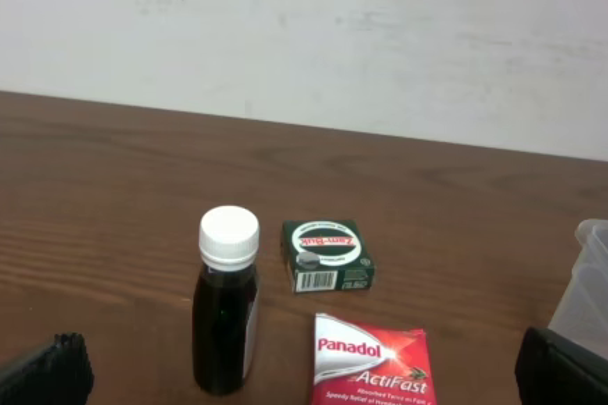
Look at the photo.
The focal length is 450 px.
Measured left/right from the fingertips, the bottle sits 3.3 cm to the left.
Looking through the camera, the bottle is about 22.9 cm away.
